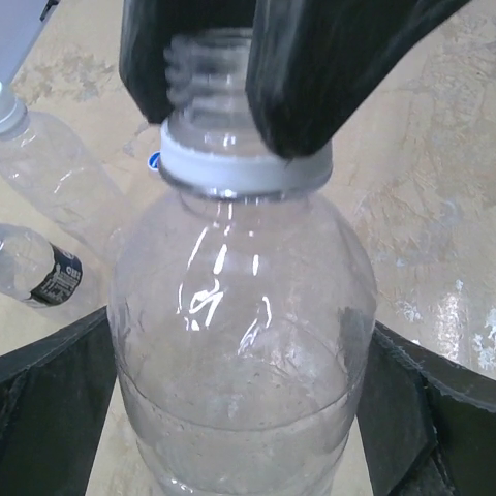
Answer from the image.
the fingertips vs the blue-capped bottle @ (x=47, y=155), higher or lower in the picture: Lower
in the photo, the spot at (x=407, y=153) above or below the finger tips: Above
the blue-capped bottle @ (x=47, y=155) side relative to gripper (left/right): Left
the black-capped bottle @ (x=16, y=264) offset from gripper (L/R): 18cm to the left
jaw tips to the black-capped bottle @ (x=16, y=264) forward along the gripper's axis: 12cm
